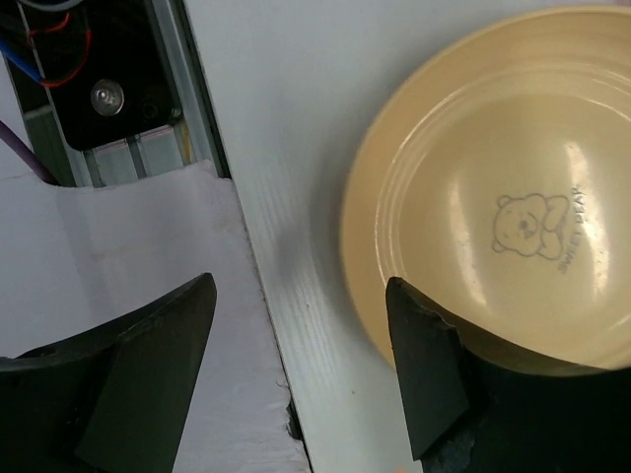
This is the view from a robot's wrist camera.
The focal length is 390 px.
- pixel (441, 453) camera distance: 88 mm
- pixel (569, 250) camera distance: 200 mm
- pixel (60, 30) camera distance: 214 mm
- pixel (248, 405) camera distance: 240 mm
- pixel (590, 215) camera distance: 196 mm
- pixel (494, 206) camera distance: 200 mm
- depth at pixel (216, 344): 237 mm
